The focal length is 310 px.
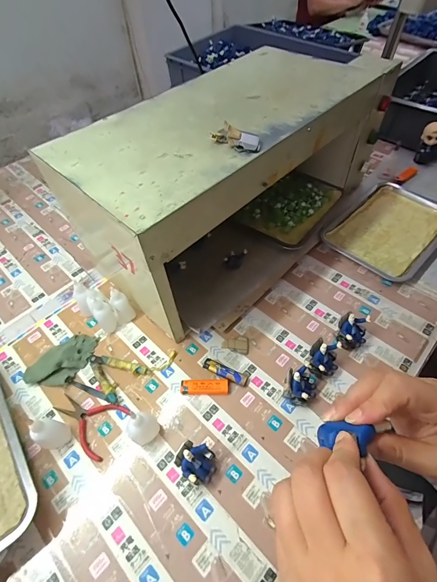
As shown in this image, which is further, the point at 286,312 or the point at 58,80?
the point at 58,80

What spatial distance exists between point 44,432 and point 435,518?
463 millimetres

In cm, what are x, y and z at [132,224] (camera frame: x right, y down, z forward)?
(-10.3, -7.9, 37.1)

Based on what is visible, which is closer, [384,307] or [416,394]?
[416,394]

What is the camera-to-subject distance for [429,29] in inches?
53.08

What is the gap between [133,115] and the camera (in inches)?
21.04

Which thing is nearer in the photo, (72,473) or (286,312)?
(72,473)

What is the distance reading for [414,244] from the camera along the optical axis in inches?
27.24

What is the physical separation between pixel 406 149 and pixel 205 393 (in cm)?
90.5

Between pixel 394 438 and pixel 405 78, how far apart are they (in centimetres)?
122.2

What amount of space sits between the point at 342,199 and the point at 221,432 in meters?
0.607

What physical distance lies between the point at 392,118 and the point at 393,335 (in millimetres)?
664

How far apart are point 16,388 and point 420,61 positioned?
1431 millimetres

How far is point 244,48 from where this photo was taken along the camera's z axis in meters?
1.265

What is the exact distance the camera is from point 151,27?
1.485m

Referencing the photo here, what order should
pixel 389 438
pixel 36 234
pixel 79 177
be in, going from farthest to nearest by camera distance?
1. pixel 36 234
2. pixel 79 177
3. pixel 389 438

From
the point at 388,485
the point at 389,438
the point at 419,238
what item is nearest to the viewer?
the point at 388,485

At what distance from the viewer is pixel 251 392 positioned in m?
0.517

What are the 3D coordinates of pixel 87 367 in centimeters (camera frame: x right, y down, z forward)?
(-23.6, 13.7, 55.8)

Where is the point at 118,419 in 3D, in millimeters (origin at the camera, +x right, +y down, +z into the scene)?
(-161, 209, 501)

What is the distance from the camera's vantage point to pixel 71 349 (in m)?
0.549

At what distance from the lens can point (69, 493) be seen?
1.454 feet

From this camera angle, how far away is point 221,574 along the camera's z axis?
0.380 metres
